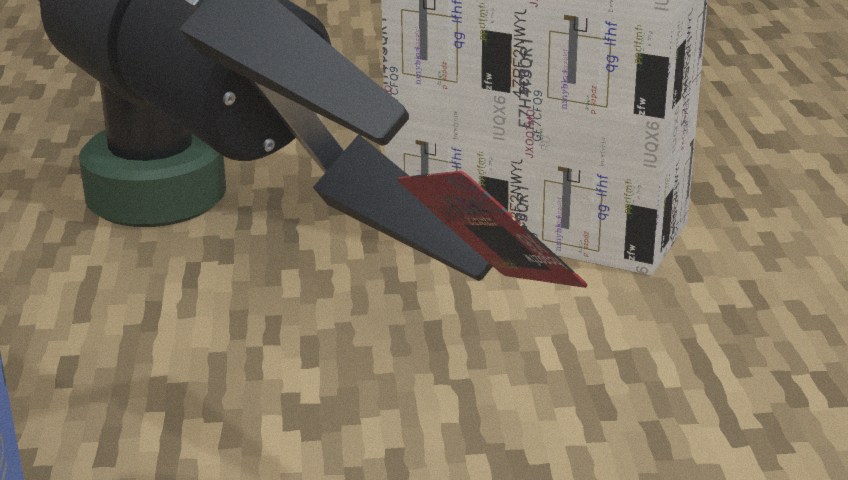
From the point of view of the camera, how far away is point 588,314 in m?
0.69

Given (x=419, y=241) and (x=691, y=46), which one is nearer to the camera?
(x=419, y=241)

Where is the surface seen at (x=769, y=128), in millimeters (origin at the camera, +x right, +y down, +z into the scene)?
(223, -72, 887)

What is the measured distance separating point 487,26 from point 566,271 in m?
0.30

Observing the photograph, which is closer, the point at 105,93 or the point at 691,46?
the point at 691,46

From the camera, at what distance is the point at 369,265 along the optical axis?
2.404 feet

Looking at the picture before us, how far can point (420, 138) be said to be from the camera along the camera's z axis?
744 millimetres

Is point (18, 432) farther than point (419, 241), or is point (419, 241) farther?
point (18, 432)

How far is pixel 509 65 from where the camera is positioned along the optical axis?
70.1 centimetres

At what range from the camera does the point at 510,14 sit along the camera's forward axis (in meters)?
0.69

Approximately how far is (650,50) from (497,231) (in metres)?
0.25

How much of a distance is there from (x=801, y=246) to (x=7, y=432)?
47.7 centimetres

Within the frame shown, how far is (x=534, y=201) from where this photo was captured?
73.0 centimetres

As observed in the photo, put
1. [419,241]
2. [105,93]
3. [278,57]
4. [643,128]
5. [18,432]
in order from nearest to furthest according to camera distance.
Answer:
[278,57], [419,241], [18,432], [643,128], [105,93]

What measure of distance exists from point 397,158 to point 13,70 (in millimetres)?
374

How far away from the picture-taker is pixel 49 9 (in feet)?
1.79

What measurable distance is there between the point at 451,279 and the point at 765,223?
18.7 centimetres

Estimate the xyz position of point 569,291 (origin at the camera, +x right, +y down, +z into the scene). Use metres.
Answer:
(0.075, 0.026, 0.707)

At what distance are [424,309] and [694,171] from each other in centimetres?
22.7

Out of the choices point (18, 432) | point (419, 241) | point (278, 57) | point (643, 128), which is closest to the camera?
point (278, 57)

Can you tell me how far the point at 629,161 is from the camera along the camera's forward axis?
0.69m

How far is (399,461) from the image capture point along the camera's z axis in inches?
22.94

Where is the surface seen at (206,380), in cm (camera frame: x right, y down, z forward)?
(-10.1, 6.5, 63.8)
